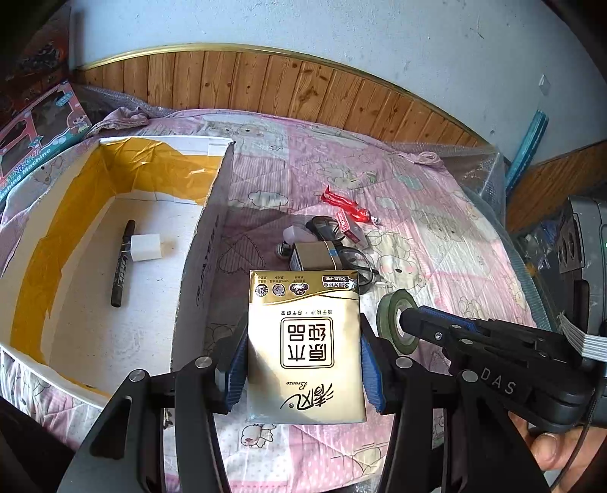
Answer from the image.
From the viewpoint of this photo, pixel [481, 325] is 123 mm away.
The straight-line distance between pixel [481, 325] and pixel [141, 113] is 854 mm.
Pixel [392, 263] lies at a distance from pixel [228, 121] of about 563 mm.
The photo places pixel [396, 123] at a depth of 646 mm.
